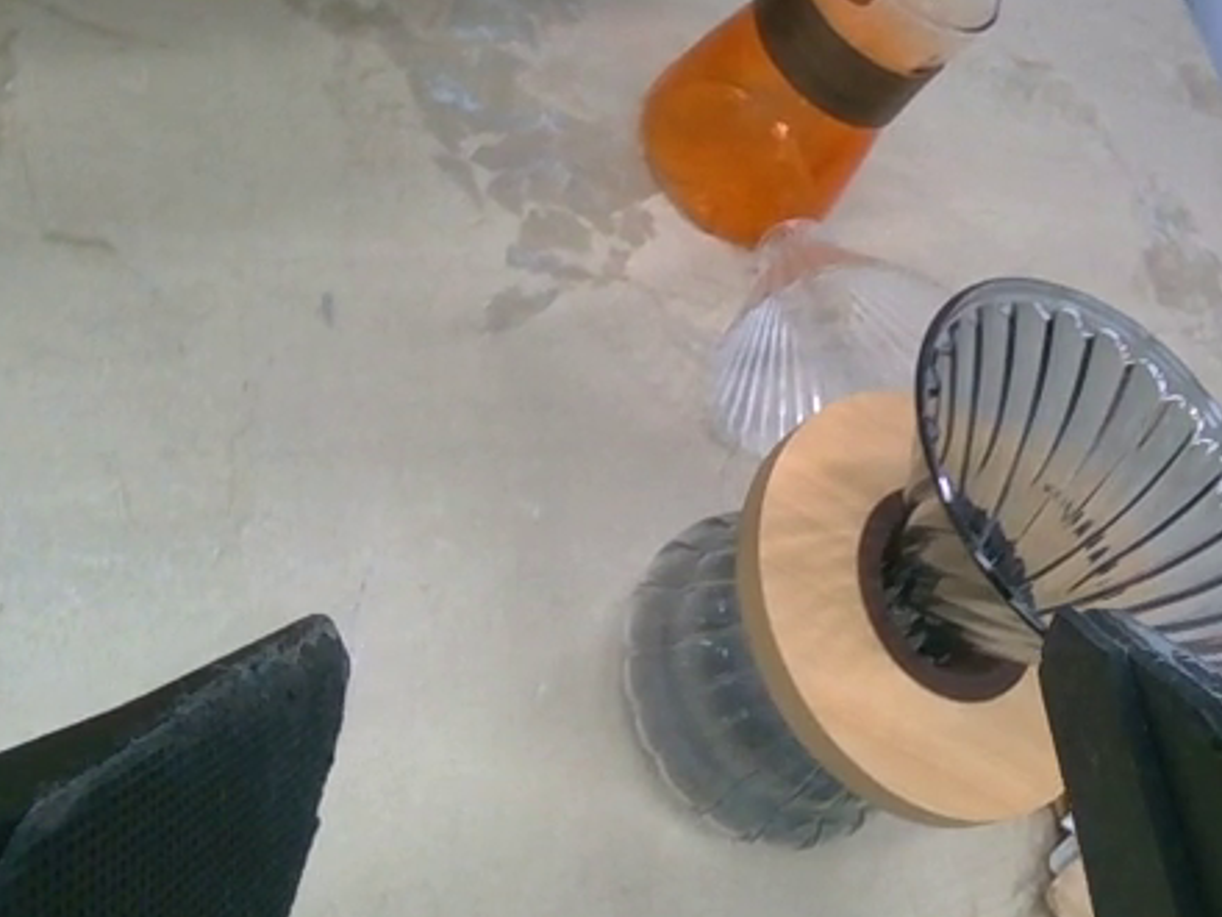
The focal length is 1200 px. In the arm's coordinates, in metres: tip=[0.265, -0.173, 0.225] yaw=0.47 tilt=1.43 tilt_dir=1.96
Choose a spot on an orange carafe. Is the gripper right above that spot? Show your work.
Orange carafe: pixel (781, 93)
Where the gripper would land: (307, 914)
Error right in the image ≈ 0.092 m
Error up in the image ≈ 0.278 m
Image right, in the arm's axes = (cos(yaw), sin(yaw)) = (cos(0.47), sin(0.47)) = (0.892, 0.453)
Image up, in the arm's axes = (-sin(yaw), cos(yaw)) = (-0.453, 0.892)
Move = error right * image right + error up * image up = 0.092 * (0.892, 0.453) + 0.278 * (-0.453, 0.892) = (-0.044, 0.290) m
Goal = tip + move = (0.265, -0.173) + (-0.044, 0.290) = (0.221, 0.117) m
Length of the move = sqrt((-0.044)^2 + 0.290^2) = 0.293 m
Lined up (within 0.02 m)? 0.293 >= 0.02, so no
